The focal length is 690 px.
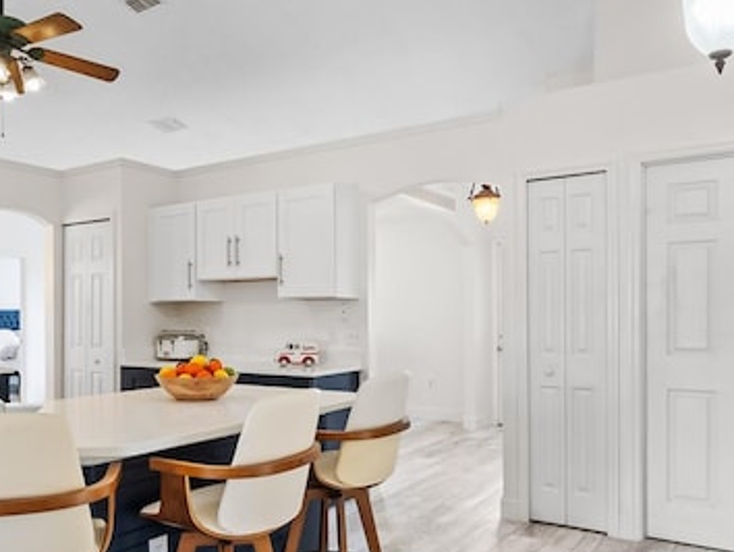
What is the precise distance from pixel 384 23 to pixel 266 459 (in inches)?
149

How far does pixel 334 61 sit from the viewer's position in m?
5.44

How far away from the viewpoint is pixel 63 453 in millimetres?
1483

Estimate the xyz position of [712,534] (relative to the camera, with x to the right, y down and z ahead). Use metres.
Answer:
(1.76, 1.35, 3.81)

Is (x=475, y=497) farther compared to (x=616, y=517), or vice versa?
(x=475, y=497)

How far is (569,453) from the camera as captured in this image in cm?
411

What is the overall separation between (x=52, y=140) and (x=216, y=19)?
116 inches

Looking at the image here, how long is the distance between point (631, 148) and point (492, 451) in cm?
327

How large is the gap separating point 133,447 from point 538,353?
9.59ft

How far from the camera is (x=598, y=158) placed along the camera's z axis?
4081mm

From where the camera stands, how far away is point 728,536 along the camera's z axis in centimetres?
377

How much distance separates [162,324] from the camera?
592cm

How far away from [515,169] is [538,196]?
8.4 inches

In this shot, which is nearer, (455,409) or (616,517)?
(616,517)

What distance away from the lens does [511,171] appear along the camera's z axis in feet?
14.2

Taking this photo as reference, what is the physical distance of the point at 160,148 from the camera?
23.6ft

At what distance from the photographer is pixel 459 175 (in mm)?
5053

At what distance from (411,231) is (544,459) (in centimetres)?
468

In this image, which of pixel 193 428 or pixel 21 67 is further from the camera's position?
pixel 21 67

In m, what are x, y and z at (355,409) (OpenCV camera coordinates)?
(-0.05, 0.49, 2.48)

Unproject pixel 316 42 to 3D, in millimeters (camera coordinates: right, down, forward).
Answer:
(-399, -1712, 5180)

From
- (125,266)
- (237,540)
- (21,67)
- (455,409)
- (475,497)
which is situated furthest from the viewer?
(455,409)

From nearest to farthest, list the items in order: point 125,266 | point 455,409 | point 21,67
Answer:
point 21,67 → point 125,266 → point 455,409
